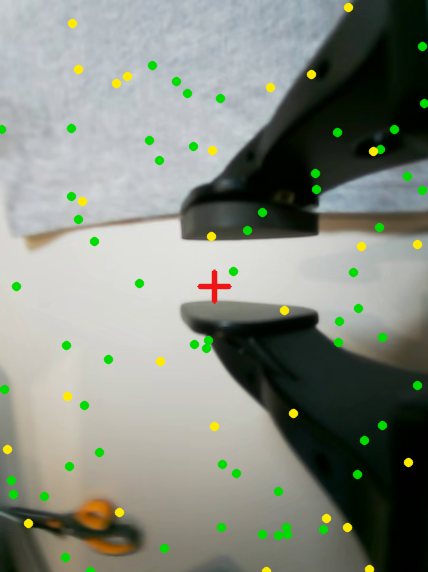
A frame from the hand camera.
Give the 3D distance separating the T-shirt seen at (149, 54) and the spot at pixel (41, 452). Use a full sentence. As the crow flies, the T-shirt seen at (149, 54) to the spot at pixel (41, 452) is 445 millimetres.
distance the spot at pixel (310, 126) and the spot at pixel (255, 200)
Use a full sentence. The spot at pixel (310, 126) and the spot at pixel (255, 200) sit about 29 millimetres from each other.
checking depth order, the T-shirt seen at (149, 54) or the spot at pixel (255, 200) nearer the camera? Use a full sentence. In this photo, of the T-shirt seen at (149, 54) and the spot at pixel (255, 200), the one closer to the camera is the spot at pixel (255, 200).
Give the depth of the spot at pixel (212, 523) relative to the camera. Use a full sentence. In camera coordinates, the spot at pixel (212, 523) has a depth of 367 millimetres.
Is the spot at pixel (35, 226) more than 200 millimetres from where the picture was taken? Yes
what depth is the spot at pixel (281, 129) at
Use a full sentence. The spot at pixel (281, 129) lies at roughly 68 millimetres from the camera.
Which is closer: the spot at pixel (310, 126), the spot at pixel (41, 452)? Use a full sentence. Comparing how far the spot at pixel (310, 126) and the spot at pixel (41, 452) are from the camera, the nearer is the spot at pixel (310, 126).
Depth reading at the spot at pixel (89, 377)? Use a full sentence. From the lens, the spot at pixel (89, 377) is about 336 millimetres away.
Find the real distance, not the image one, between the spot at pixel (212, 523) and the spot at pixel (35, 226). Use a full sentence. Measured point to point, the spot at pixel (212, 523) and the spot at pixel (35, 226) are 355 millimetres apart.
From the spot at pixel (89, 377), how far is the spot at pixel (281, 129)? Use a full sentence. The distance of the spot at pixel (89, 377) from the spot at pixel (281, 129) is about 328 millimetres.
